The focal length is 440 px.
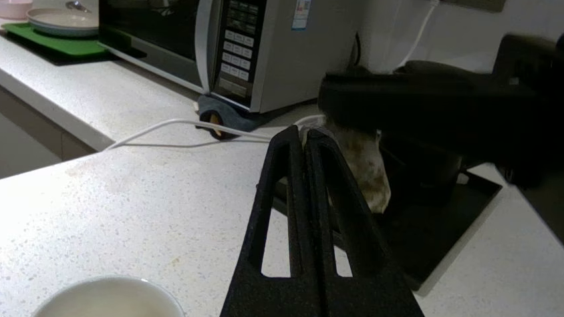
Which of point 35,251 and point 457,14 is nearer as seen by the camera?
point 35,251

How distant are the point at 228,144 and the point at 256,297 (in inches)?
25.38

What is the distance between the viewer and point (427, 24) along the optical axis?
0.902m

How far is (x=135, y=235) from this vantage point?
0.471 metres

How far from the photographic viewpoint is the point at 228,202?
56.2cm

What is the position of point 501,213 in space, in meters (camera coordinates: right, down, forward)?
(0.333, 0.084, 0.670)

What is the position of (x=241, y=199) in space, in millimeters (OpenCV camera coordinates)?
(-52, 54, 574)

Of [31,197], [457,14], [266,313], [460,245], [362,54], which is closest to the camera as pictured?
[266,313]

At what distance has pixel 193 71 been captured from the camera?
823 mm

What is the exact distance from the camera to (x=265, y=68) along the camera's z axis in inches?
29.30

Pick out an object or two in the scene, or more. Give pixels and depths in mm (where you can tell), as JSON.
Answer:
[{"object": "microwave", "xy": [210, 33], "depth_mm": 755}, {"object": "white cable", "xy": [175, 121]}, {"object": "black tray", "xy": [437, 245], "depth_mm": 547}, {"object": "kettle", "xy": [428, 170], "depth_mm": 637}]

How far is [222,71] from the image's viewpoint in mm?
784

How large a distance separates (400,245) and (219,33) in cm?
46.9

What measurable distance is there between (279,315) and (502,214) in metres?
0.682

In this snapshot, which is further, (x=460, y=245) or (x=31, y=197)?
(x=460, y=245)

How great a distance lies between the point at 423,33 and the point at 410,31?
0.088 ft

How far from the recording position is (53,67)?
90.2cm

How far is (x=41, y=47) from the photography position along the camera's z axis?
985 mm
